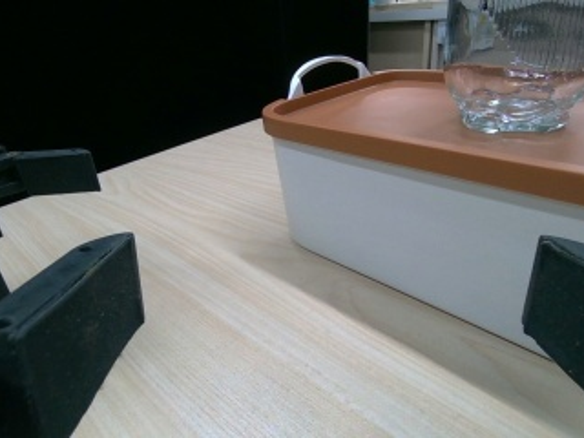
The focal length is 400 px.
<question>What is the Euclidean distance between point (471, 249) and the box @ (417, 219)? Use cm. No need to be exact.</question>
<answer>About 3cm apart.</answer>
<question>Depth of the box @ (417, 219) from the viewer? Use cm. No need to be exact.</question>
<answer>That's 21cm.</answer>
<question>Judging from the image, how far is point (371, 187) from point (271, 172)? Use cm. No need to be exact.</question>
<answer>My estimate is 23cm.</answer>
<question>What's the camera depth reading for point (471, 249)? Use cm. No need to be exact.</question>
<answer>19cm.</answer>
